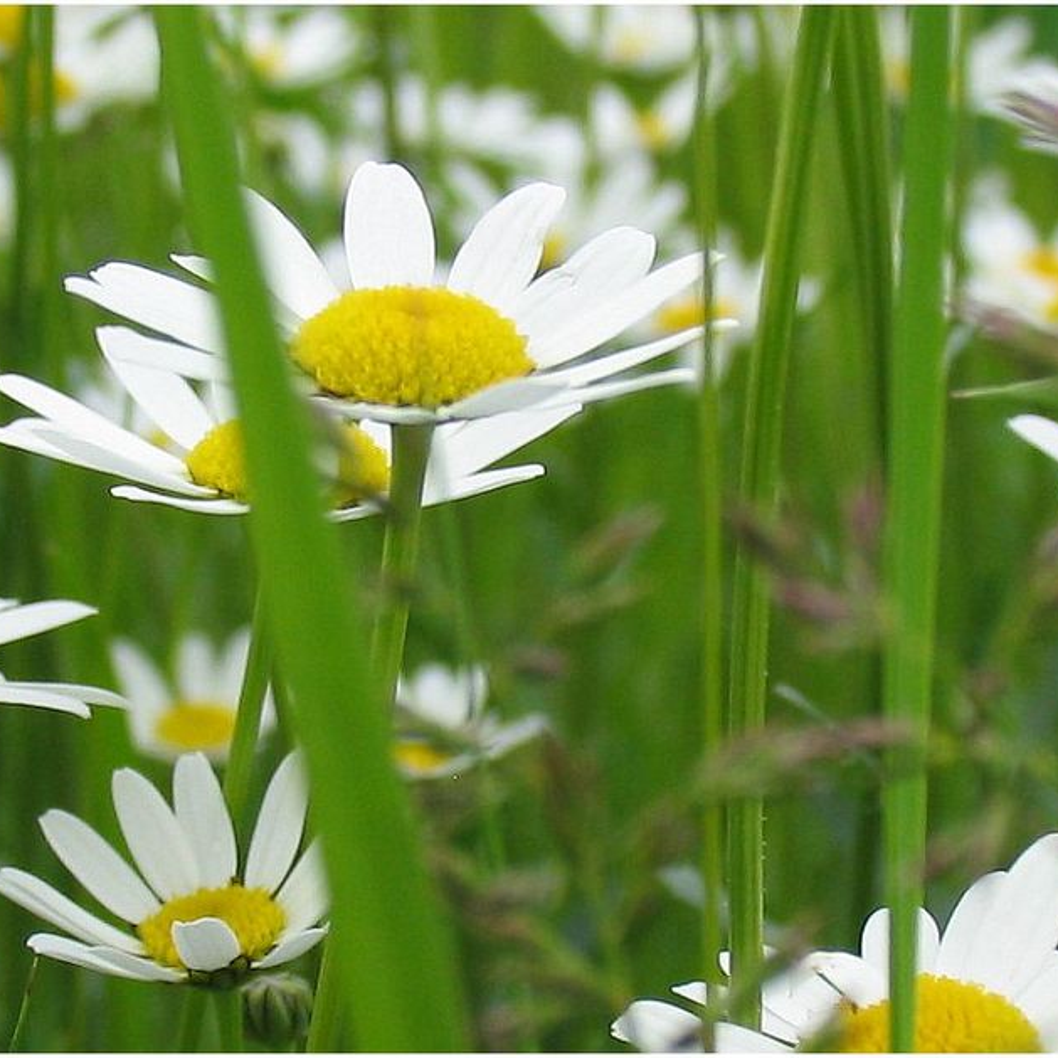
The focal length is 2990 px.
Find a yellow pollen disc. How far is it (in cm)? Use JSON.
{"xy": [409, 347], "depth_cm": 20.3}
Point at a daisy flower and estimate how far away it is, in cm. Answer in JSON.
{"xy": [424, 315], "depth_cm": 20.9}
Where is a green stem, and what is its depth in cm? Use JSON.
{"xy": [399, 552], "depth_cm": 19.4}
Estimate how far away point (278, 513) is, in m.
0.150
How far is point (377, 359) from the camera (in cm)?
20.4
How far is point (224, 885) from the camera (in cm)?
21.4
